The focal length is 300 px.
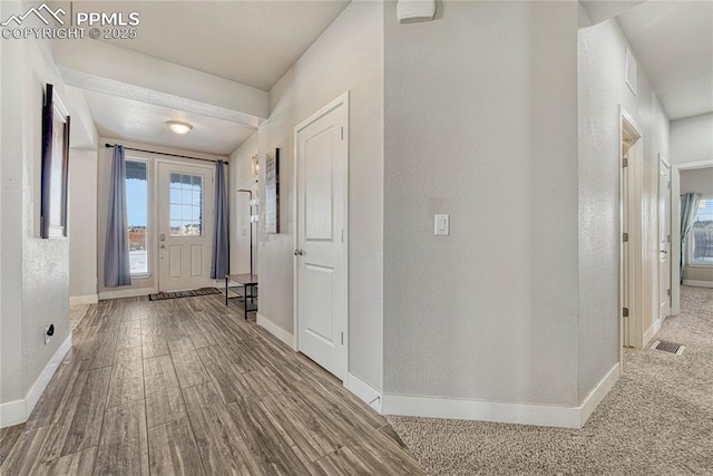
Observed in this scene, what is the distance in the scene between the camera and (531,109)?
1696mm

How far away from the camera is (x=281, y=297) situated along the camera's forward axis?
123 inches

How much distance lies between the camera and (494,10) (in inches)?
67.5

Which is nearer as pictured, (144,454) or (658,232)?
(144,454)

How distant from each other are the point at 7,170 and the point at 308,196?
180 cm

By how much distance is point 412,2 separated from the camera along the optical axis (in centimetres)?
174

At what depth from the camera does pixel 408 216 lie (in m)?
1.81

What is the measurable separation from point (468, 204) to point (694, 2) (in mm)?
2257

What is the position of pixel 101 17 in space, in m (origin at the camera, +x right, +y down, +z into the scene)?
(-1.95, -1.69, 2.30)

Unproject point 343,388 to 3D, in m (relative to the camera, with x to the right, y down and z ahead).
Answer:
(-0.09, 1.06, 2.12)

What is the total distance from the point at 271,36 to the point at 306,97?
1.75ft

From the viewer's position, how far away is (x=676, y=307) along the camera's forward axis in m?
3.94

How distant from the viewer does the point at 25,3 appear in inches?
72.0

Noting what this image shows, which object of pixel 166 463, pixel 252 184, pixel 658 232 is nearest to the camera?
pixel 166 463

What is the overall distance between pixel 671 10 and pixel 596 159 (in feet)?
4.58

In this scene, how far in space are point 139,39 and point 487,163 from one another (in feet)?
9.67

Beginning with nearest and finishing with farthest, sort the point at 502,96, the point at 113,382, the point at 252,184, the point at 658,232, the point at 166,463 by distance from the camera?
the point at 166,463 → the point at 502,96 → the point at 113,382 → the point at 658,232 → the point at 252,184

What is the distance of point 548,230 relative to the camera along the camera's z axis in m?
1.68

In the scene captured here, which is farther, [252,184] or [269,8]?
[252,184]

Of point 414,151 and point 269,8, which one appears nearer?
point 414,151

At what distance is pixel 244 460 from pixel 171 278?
4960 millimetres

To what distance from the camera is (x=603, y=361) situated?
1.98 metres

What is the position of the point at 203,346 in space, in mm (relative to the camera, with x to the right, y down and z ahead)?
(-1467, 1035, 2887)
